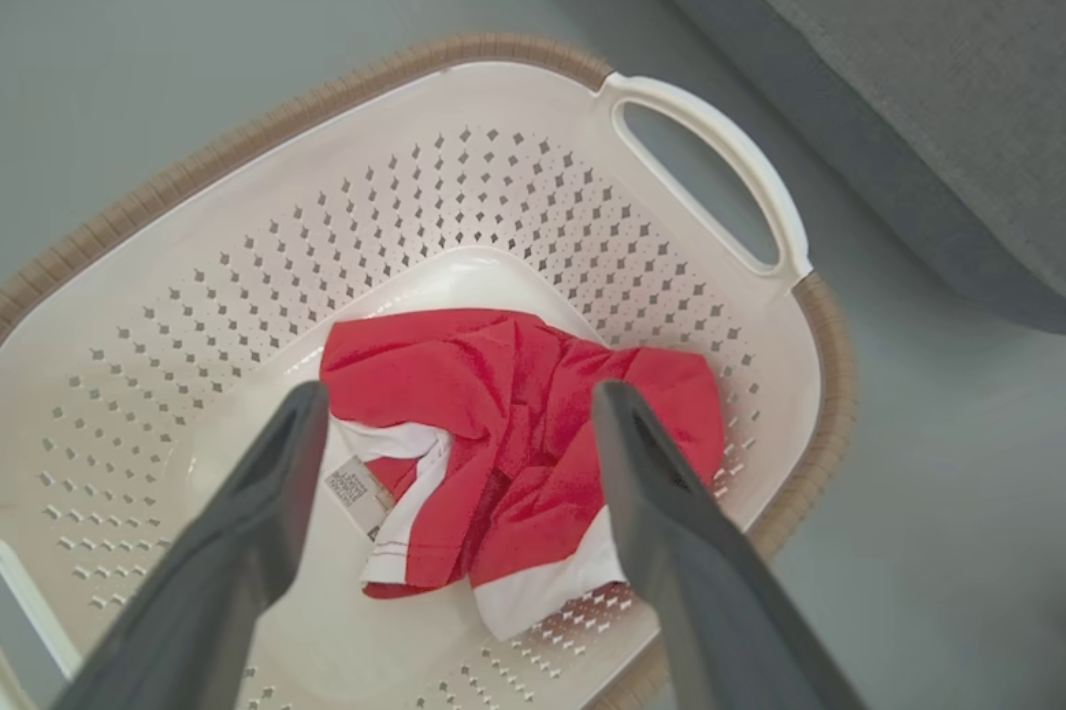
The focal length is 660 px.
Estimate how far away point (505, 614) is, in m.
0.28
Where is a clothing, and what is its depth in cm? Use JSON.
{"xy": [459, 382], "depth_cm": 31.7}
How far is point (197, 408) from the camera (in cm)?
34.2
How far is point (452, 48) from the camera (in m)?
0.28
